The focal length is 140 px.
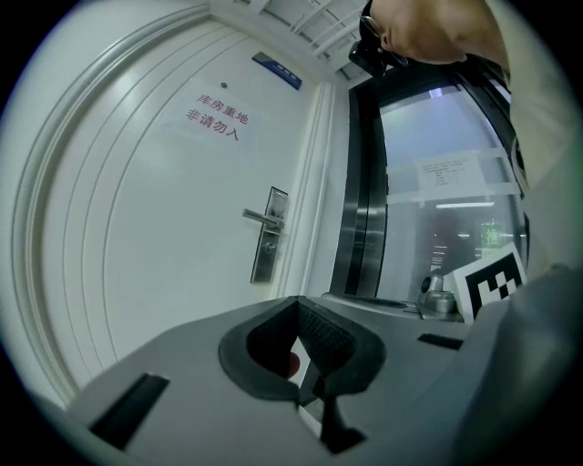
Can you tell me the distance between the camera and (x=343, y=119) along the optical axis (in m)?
0.719

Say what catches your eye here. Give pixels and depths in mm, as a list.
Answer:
- lock plate (267, 235): 447 mm

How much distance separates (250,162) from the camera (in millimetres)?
411

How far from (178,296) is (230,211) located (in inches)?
11.24

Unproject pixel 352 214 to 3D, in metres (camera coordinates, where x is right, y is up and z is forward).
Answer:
(0.287, 0.087, 0.636)

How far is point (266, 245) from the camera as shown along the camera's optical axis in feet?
1.463

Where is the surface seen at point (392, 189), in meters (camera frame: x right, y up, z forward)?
(0.516, 0.221, 0.610)

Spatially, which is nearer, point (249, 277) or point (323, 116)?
point (249, 277)

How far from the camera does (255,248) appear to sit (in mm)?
431

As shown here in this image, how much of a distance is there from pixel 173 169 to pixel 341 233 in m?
0.688

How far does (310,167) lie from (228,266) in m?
0.470

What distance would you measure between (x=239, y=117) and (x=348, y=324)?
1.912ft

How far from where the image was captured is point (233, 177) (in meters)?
0.383

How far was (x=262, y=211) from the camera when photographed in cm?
44.4

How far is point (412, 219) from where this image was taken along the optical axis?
51.9 cm

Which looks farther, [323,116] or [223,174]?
[323,116]

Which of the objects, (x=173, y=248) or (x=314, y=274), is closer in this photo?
(x=173, y=248)

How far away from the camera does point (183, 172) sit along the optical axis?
297mm
